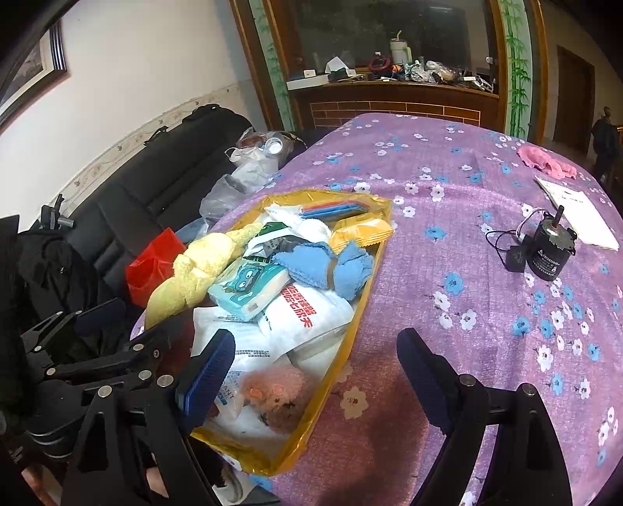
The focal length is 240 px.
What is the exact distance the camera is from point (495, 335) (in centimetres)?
16.8

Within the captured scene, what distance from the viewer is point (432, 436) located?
12.9 cm

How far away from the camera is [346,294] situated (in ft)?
0.615

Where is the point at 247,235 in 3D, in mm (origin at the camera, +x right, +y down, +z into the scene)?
(-73, -35, 253)

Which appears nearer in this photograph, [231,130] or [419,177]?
[419,177]

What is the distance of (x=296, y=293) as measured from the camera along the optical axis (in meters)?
0.202

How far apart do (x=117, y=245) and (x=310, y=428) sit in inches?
41.32

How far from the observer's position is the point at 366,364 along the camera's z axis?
0.184 m

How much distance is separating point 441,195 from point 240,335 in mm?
315

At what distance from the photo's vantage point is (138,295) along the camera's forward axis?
755 millimetres

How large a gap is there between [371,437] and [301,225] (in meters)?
0.212

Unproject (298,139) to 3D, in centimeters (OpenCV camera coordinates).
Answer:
(-9.3, -69.2, 117.6)

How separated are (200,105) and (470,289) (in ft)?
5.402

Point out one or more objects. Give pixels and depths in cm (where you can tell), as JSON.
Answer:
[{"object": "pink plush", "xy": [273, 389], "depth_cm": 13.9}, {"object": "white paper", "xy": [580, 214]}, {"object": "pink cloth", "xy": [545, 162]}]

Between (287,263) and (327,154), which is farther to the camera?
(327,154)

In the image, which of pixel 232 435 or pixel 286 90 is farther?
pixel 286 90

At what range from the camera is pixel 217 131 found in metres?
1.072

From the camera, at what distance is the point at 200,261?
211 millimetres
